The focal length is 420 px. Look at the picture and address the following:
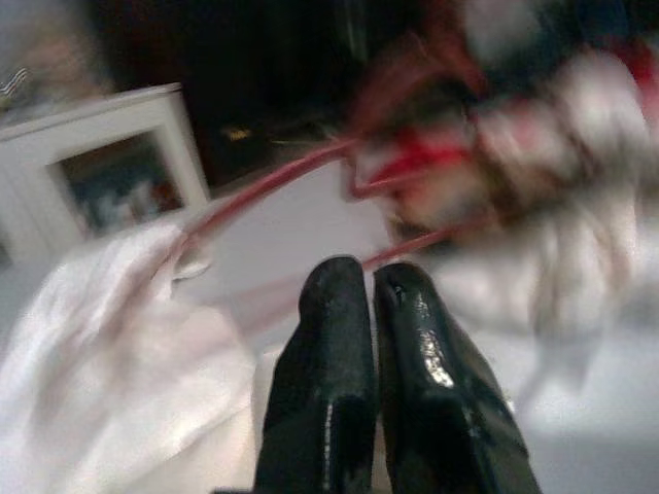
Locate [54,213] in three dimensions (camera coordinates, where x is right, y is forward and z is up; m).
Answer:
(-0.584, 0.873, 0.073)

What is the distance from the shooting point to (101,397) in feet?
0.88

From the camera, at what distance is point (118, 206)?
3.361ft

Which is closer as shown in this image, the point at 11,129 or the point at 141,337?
the point at 141,337

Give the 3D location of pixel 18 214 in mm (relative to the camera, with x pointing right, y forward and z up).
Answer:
(-631, 836, 68)

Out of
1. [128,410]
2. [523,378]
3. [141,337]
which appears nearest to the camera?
[523,378]

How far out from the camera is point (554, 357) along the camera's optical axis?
0.21 meters

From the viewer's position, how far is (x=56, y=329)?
37.4cm

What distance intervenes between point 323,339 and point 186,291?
336 mm

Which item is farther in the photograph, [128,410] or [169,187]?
[169,187]

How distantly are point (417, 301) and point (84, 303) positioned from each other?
1.394ft

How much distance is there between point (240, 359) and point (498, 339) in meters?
0.16

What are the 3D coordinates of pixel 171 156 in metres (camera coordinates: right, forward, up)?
(-0.396, 1.030, 0.226)

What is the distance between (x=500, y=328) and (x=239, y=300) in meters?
0.20

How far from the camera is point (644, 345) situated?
0.20 metres

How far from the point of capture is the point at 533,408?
0.18m

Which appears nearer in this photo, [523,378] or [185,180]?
[523,378]

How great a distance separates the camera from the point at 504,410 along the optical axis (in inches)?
2.45

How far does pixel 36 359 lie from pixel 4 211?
65.8 cm

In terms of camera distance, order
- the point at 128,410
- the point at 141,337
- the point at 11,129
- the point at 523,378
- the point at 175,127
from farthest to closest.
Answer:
the point at 175,127 > the point at 11,129 > the point at 141,337 > the point at 128,410 > the point at 523,378

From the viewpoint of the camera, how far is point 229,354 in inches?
10.88

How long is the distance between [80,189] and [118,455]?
0.90 metres

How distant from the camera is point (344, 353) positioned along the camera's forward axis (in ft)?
0.21
